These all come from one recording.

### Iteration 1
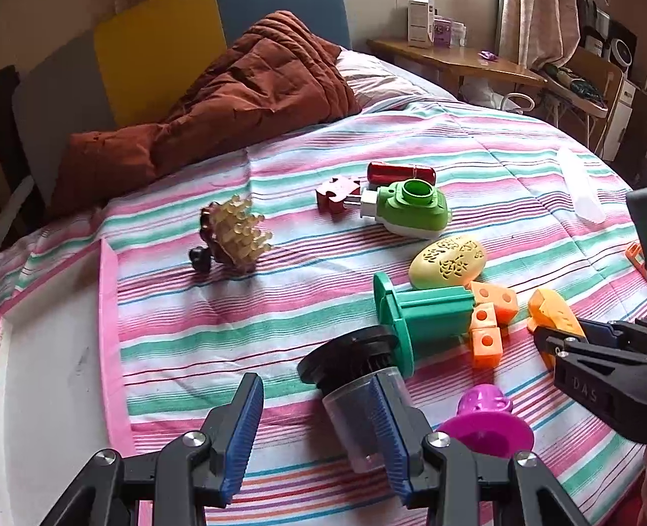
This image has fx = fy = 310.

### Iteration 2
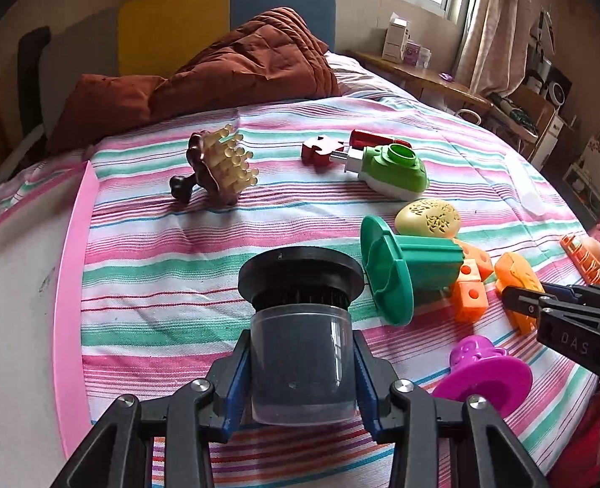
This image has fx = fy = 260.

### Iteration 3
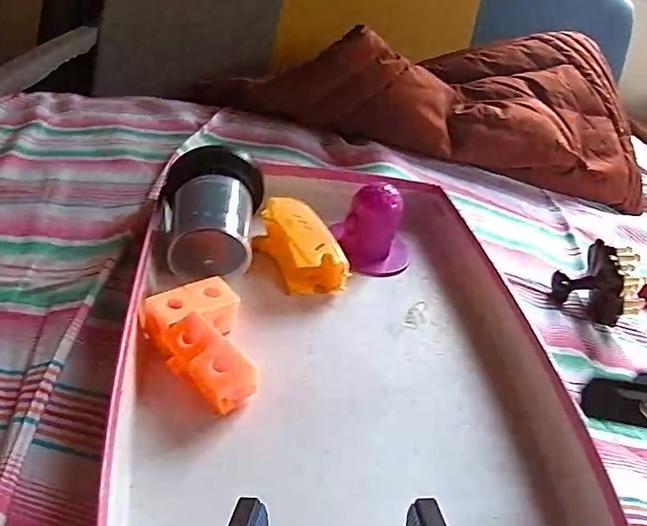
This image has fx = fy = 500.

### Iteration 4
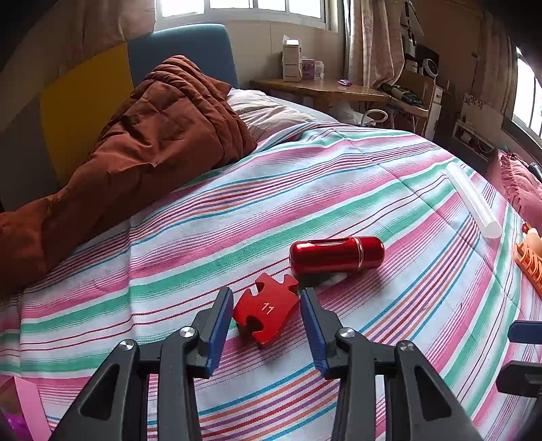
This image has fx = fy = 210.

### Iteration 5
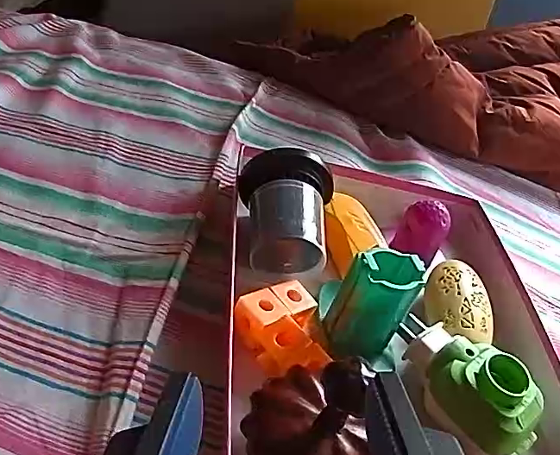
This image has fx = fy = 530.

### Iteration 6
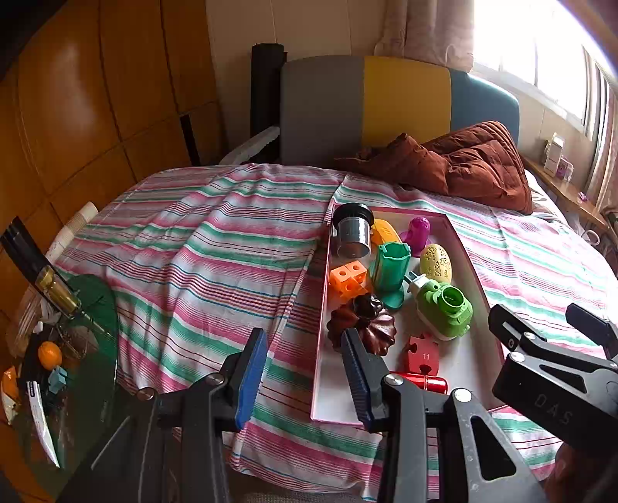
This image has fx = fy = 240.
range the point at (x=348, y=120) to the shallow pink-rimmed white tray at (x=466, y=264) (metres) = 0.86
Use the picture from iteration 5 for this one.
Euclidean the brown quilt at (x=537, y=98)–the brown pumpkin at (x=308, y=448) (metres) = 0.54
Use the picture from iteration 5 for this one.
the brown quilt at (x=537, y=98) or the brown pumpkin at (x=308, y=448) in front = brown pumpkin
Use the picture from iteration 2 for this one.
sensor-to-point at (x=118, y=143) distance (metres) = 0.26
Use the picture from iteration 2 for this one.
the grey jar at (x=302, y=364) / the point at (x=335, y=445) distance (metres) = 0.05
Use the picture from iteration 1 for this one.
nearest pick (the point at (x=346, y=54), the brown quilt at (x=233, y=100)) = brown quilt at (x=233, y=100)
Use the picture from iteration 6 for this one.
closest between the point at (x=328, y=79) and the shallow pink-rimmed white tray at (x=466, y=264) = shallow pink-rimmed white tray at (x=466, y=264)
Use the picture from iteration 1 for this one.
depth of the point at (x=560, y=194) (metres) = 0.31
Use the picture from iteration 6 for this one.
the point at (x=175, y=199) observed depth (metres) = 0.50
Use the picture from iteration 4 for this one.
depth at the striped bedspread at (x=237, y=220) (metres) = 0.19
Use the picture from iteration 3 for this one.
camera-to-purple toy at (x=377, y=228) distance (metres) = 0.29
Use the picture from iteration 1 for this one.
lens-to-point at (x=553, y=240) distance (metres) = 0.26
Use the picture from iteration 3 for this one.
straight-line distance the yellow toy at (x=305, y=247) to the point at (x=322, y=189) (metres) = 0.09
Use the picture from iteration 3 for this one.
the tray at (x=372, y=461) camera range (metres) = 0.19
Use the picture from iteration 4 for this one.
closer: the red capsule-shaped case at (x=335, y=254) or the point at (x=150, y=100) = red capsule-shaped case at (x=335, y=254)
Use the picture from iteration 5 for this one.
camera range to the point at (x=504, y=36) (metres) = 0.74
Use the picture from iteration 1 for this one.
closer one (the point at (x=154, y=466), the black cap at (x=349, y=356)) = point at (x=154, y=466)
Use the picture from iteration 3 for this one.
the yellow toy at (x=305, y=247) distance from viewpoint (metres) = 0.26
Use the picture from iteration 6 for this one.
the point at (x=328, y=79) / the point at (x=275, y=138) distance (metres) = 0.37
